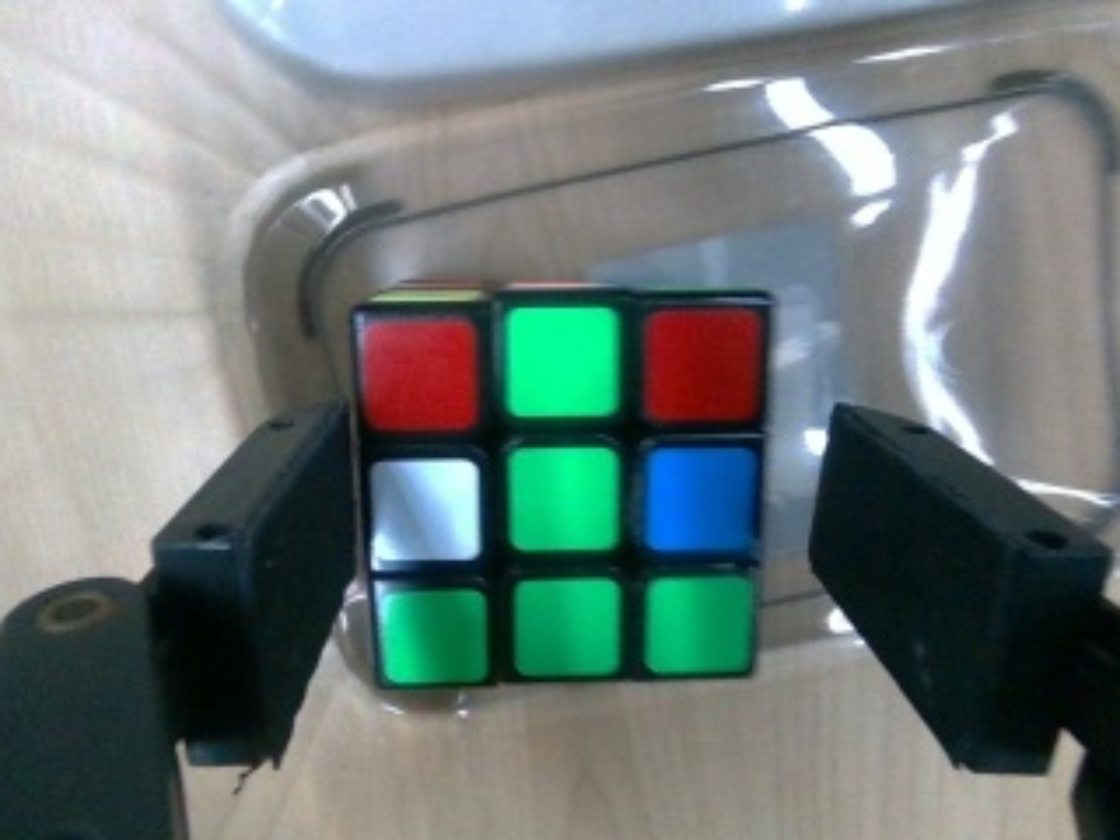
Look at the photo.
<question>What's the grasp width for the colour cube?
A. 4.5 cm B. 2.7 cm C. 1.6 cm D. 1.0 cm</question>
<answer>A</answer>
